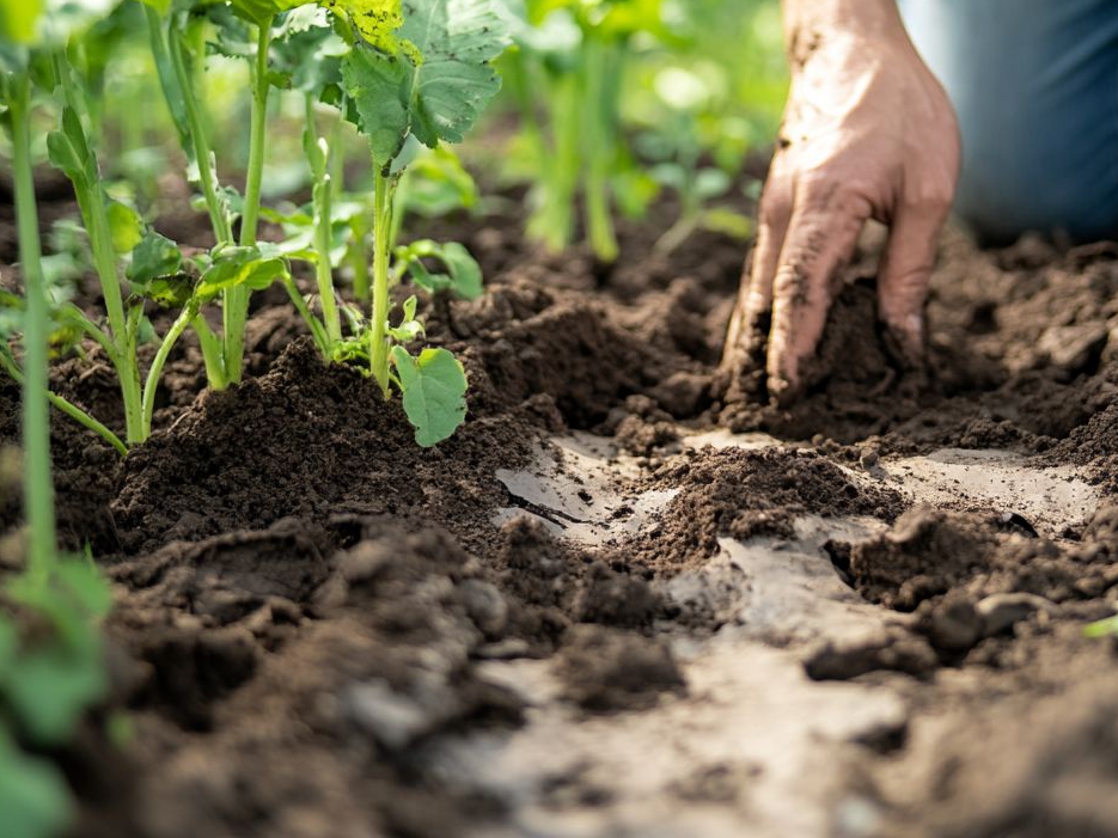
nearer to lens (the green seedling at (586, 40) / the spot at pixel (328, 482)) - The spot at pixel (328, 482)
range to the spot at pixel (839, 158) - 38.5 inches
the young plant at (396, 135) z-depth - 33.7 inches
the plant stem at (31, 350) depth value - 27.2 inches
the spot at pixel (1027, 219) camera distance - 51.4 inches
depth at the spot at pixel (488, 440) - 35.8 inches
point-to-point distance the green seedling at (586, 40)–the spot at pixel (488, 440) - 16.0 inches
